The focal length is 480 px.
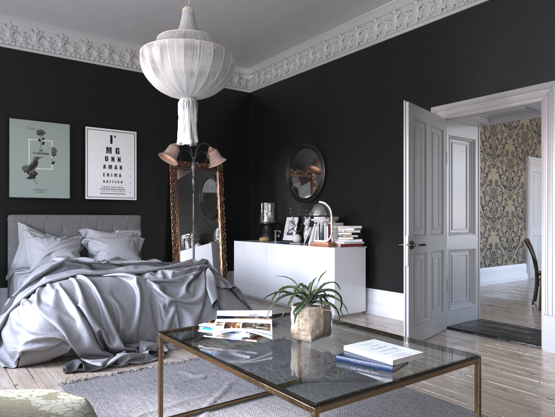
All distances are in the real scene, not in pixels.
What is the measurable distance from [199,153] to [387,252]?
145 inches

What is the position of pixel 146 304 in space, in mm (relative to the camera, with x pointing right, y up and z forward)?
(-1269, -835, 4661)

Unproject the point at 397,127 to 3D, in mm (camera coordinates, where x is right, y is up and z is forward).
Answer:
(1491, 1131, 5996)

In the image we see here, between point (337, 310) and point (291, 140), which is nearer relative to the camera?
point (337, 310)

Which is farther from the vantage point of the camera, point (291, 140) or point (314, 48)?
point (291, 140)

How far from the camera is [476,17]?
513cm

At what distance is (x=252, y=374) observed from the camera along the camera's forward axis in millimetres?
2086

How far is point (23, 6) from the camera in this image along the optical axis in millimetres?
6032

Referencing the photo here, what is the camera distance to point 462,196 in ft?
18.8

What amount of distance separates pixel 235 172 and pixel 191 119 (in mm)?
4590

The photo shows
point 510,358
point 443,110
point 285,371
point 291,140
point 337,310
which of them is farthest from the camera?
point 291,140

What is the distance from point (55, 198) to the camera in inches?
264

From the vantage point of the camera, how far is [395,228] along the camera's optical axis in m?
6.01

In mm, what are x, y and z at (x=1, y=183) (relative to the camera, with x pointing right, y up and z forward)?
(-3658, 462, 6378)

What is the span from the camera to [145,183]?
24.8ft

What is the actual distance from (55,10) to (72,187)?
233cm

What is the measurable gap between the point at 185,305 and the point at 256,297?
2.61 m

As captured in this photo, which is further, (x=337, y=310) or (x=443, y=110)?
(x=443, y=110)

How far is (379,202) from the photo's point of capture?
623 cm

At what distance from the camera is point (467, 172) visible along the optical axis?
19.0 feet

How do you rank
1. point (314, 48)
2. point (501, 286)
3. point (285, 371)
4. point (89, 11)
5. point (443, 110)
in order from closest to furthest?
point (285, 371), point (443, 110), point (89, 11), point (314, 48), point (501, 286)

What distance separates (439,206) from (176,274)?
295 cm

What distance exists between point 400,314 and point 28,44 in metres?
6.07
